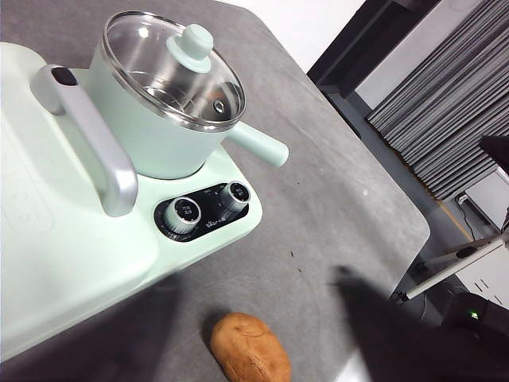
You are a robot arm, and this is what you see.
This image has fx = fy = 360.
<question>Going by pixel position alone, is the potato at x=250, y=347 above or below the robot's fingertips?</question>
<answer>below</answer>
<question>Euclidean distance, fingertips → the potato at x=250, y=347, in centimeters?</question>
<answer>~26.9 cm</answer>
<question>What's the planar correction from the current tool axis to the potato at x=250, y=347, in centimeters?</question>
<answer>left by 1.1 cm and down by 20.1 cm</answer>
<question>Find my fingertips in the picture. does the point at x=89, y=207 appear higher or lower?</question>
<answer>higher</answer>
